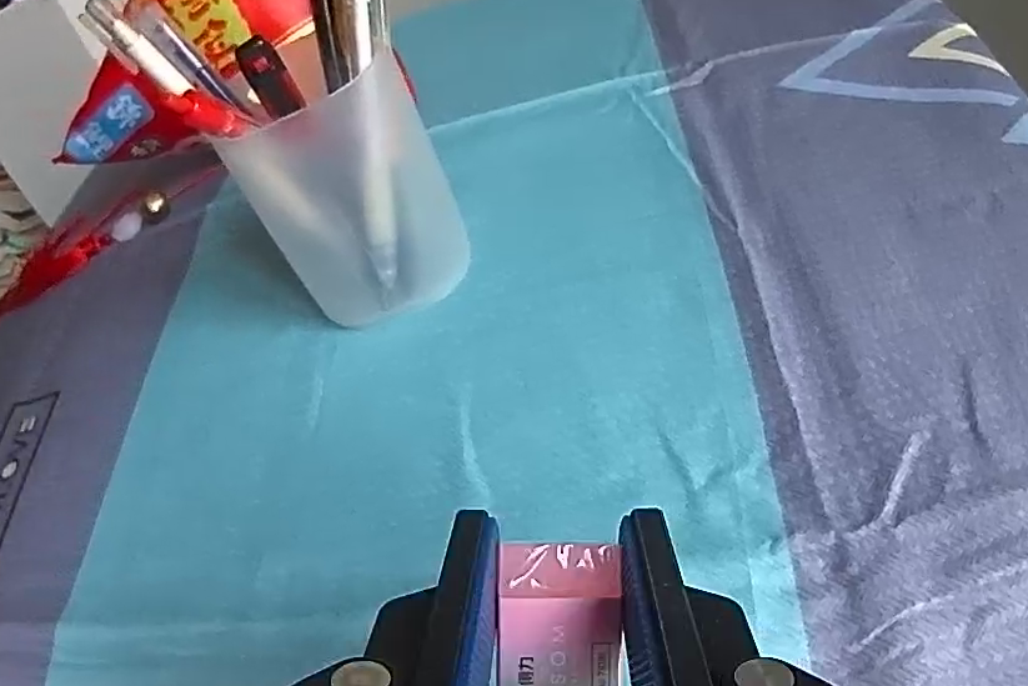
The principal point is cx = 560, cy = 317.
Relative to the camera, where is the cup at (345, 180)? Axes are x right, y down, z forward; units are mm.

-70, -50, 244

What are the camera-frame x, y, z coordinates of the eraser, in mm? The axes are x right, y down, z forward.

1, 38, 109

